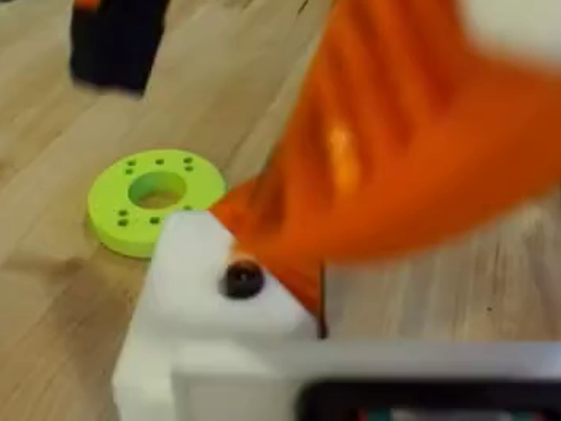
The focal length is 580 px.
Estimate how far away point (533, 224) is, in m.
0.407
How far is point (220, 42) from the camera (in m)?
0.586
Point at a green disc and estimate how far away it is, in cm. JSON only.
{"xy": [160, 182], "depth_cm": 40.1}
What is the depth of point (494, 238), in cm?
39.3
